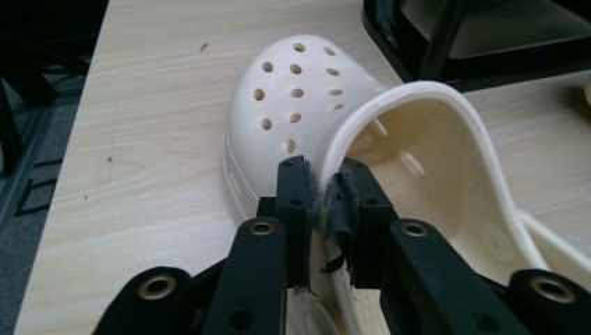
Say the depth of the cream perforated foam clog at <312, 105>. Round it.
=> around 16 centimetres
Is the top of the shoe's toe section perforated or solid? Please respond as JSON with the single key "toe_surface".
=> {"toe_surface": "perforated"}
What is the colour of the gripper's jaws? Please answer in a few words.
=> Mainly black
Depth order question: does the spot at <163, 116> come after the spot at <271, 101> going away from the camera? Write 1 for yes and 0 for no.
=> 1
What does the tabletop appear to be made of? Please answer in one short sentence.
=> The tabletop appears to be made of wood or a wood-effect laminate.
What's the z-distance of the spot at <55, 257> from the camera? Round it.
=> around 17 centimetres
